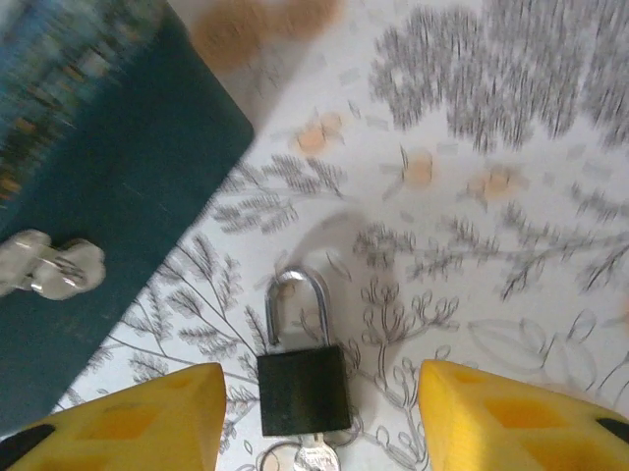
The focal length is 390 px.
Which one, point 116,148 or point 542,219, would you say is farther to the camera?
point 542,219

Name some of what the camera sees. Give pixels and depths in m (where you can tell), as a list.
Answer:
- metal clasp (54,267): 0.119 m
- blue painted tin (108,196): 0.124 m
- key (316,456)
- padlock (303,391): 0.131 m

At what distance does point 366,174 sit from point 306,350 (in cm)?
7.4

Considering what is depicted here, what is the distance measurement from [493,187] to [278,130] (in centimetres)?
9.3

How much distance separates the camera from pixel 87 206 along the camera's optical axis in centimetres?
12.0

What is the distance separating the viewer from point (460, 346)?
0.135 meters

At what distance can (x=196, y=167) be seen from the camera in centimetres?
15.0

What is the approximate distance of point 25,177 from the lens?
0.329ft

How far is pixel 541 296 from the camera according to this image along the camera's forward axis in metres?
0.133

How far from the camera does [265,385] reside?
0.135m

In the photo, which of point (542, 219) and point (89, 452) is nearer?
point (89, 452)

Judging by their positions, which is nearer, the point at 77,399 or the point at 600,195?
the point at 600,195

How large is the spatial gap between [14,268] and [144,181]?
0.151 feet

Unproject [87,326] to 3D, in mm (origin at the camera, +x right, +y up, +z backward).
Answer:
(-92, -36, -152)

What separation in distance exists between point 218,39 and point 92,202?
11.6 cm

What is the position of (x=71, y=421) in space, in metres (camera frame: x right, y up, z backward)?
(-0.043, -0.032, -0.066)

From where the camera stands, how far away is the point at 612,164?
13.7cm

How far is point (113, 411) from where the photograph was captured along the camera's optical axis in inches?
2.75
